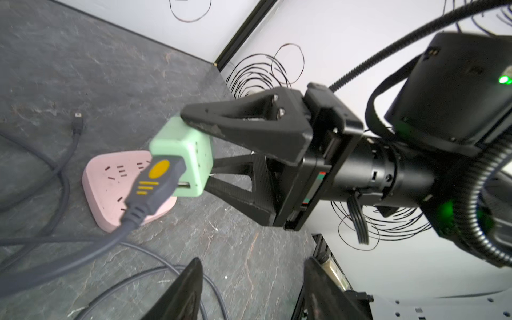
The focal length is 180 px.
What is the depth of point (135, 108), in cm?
33.9
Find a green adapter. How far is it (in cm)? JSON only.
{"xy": [178, 140], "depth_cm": 9.7}
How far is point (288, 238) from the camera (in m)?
0.498
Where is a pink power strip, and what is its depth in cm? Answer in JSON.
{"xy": [112, 170], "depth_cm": 23.5}
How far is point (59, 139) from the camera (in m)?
0.234
